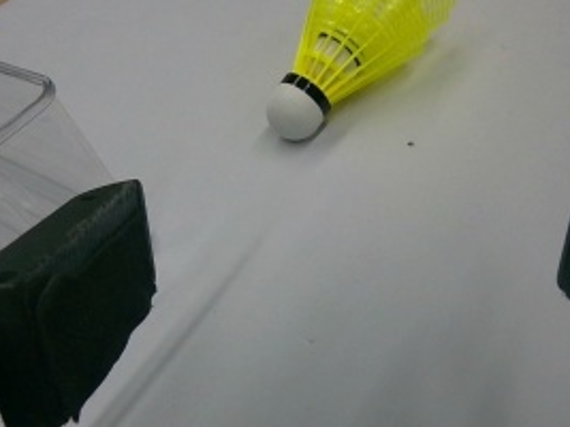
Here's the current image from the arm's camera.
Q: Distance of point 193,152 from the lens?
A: 9.4 in.
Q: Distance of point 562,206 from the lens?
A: 6.7 in.
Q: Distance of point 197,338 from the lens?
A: 6.7 in.
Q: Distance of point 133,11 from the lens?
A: 14.2 in.
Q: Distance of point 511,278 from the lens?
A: 6.1 in.
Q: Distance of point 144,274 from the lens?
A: 3.6 in.
